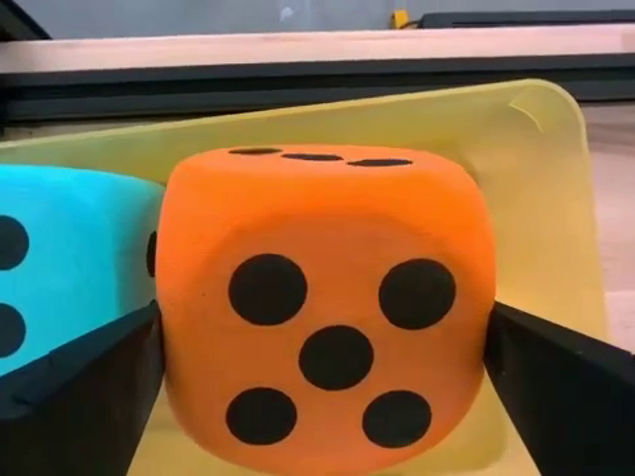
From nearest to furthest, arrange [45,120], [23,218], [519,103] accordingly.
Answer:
[23,218] < [519,103] < [45,120]

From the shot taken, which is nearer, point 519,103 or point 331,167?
point 331,167

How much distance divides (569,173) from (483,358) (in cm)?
10.0

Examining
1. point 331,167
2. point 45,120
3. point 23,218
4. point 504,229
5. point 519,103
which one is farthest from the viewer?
point 504,229

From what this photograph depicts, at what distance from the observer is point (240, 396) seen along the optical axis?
0.093 metres

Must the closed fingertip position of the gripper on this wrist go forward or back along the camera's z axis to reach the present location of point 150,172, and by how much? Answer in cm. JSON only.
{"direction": "forward", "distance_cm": 5.9}

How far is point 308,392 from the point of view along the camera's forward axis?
0.310 feet

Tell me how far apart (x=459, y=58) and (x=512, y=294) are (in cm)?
11.7

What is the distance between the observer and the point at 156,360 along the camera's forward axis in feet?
0.308

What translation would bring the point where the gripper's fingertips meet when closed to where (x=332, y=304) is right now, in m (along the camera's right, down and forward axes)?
(0.001, -0.006, -0.019)

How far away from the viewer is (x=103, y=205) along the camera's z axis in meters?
0.128

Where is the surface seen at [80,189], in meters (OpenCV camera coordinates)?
(-0.073, -0.015, 0.127)

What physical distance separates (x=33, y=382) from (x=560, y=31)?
0.857 ft

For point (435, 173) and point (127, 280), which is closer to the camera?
point (435, 173)

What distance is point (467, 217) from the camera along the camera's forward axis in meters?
0.093

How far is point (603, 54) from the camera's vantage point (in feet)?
0.701

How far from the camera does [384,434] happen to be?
0.099 metres

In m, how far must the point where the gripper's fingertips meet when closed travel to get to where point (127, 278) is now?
0.065

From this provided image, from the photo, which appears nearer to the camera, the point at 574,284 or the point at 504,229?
the point at 574,284

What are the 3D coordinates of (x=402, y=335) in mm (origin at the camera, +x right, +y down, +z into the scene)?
(18, 21, 94)

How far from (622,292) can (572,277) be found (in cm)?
7.9

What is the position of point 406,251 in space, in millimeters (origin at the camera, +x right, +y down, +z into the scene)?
(18, 3, 90)

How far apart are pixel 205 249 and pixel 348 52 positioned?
0.159 metres

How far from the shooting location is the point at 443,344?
96 millimetres

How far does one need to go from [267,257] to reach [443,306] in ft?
0.128

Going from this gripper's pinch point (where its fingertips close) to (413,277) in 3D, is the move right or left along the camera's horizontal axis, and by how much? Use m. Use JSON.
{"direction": "right", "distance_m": 0.018}

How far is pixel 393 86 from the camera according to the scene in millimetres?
204
